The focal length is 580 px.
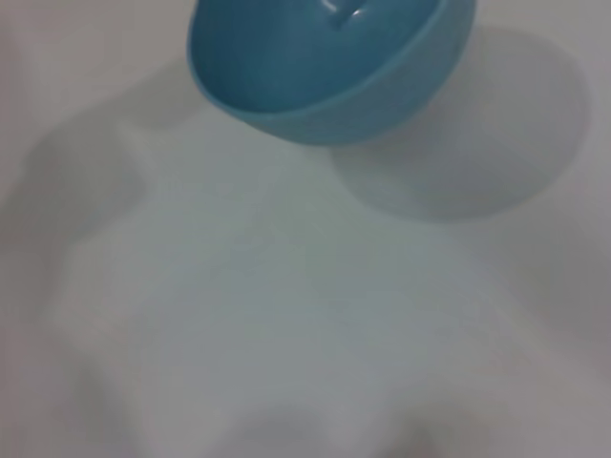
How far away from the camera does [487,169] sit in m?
0.340

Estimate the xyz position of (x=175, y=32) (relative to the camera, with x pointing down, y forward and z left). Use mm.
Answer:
(-165, 486, 114)

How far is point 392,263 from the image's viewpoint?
0.328 meters

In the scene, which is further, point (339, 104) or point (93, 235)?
point (93, 235)

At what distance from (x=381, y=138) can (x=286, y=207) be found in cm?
7.5

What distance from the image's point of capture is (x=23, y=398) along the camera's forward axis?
35.5cm

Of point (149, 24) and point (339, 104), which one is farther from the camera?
point (149, 24)

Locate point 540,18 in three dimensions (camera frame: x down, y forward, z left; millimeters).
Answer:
(-139, 384, -150)

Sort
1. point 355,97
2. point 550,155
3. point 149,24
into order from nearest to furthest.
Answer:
point 355,97, point 550,155, point 149,24

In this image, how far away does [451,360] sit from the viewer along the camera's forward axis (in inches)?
11.56

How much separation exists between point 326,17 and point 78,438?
29.4 cm

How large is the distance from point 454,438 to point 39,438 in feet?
0.774

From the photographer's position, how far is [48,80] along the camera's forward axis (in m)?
0.503

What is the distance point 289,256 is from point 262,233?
0.088 ft

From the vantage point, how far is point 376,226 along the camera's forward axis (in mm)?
343

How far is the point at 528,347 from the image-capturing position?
286mm

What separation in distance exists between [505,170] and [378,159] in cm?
7.6

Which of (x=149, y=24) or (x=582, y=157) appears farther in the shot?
(x=149, y=24)

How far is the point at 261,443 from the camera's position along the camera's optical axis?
0.301 metres

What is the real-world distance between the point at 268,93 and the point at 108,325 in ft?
0.573

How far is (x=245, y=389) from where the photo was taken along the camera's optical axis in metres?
0.317

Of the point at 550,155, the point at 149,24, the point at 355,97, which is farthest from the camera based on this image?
the point at 149,24

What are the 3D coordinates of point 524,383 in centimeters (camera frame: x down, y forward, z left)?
(7.3, 27.9, -10.2)
